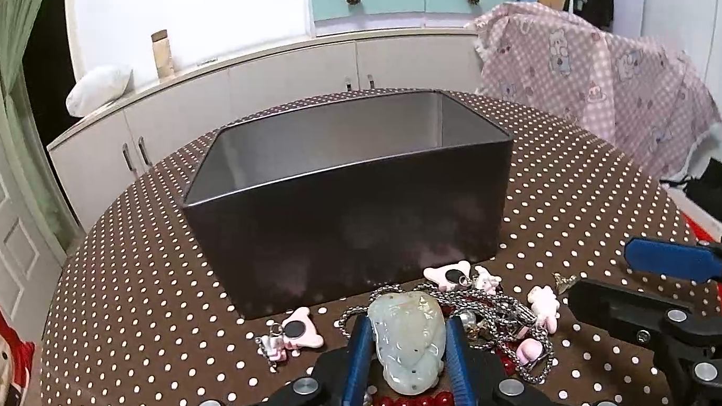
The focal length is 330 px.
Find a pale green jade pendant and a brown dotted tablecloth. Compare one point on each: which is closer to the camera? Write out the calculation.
Pale green jade pendant: pixel (408, 342), depth ≈ 11.5 cm
Brown dotted tablecloth: pixel (144, 299), depth ≈ 14.9 cm
Depths: 11.5 < 14.9
Answer: pale green jade pendant
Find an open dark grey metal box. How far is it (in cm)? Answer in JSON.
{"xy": [350, 231], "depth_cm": 13.1}
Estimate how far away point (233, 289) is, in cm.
13.0
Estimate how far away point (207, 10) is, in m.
0.836
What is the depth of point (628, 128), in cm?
70.6
